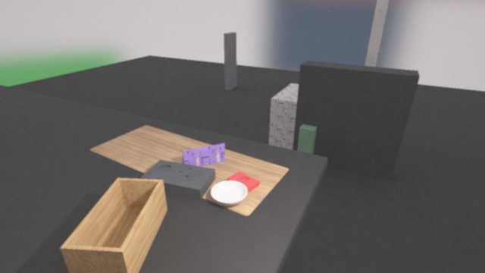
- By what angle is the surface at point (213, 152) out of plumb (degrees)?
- Around 0 deg
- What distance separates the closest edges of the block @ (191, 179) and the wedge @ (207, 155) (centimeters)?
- Around 1.1cm
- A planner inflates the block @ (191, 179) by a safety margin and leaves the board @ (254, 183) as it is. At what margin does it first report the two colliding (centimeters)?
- Around 3.2cm
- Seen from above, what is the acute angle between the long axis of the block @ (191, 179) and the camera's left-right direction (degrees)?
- Around 17 deg
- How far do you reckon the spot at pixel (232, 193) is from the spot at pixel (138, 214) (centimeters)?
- Around 20.2cm
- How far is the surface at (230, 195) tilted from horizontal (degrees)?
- Around 2 deg
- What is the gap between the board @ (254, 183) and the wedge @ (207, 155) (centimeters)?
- Around 7.6cm
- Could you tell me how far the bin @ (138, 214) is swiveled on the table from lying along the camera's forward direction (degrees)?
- Around 4 deg
